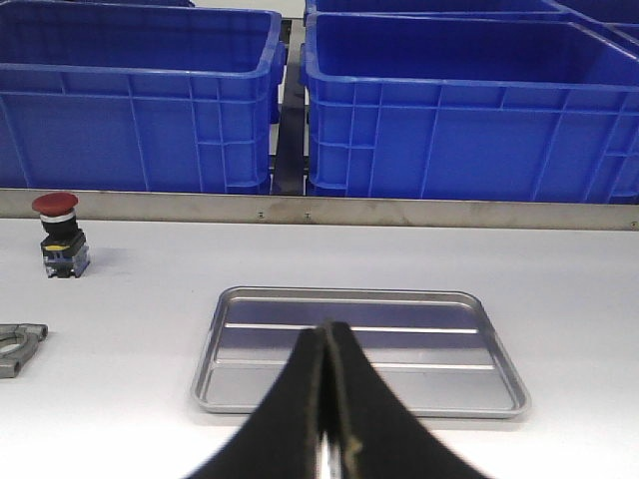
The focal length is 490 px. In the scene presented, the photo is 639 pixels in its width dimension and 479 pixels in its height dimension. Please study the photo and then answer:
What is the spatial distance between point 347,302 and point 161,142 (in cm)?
28.1

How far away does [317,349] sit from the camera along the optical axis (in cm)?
9.9

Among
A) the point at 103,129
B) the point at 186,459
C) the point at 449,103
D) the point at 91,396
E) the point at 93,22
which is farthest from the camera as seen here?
the point at 93,22

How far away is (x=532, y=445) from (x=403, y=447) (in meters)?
0.297

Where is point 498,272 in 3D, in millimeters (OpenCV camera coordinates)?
(180, 45, 504)

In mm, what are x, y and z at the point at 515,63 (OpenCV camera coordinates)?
(290, -250, 743)

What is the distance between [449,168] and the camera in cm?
54.8

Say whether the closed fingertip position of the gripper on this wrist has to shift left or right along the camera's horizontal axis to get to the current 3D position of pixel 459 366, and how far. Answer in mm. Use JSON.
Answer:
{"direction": "right", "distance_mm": 104}

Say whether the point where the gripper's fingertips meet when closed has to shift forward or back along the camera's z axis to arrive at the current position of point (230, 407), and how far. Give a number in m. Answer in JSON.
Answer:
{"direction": "forward", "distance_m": 0.213}

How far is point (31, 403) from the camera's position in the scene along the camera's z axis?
0.334 metres

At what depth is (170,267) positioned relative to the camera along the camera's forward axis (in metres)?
0.499

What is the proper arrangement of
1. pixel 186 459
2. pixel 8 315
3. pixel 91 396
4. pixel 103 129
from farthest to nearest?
pixel 103 129 > pixel 8 315 > pixel 91 396 > pixel 186 459

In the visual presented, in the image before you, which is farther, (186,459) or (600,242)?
(600,242)

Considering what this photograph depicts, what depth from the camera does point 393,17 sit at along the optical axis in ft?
2.336

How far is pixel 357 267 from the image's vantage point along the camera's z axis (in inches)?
19.95

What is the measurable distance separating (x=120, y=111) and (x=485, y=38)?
0.520m

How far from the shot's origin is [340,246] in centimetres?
54.8

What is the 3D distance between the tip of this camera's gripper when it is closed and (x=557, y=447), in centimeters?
26.9

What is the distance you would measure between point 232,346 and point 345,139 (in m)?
0.257

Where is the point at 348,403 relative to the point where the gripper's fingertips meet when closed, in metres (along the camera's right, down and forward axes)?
(0.004, -0.003, -0.037)

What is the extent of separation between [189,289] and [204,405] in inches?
6.00

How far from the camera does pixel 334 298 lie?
1.478ft

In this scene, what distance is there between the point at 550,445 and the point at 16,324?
40.2 cm

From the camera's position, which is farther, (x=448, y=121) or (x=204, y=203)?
(x=204, y=203)

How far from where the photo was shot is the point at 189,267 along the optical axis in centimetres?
49.8

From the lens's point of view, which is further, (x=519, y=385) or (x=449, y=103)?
(x=449, y=103)

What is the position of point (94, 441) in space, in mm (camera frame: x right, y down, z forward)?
(-143, 133, 308)
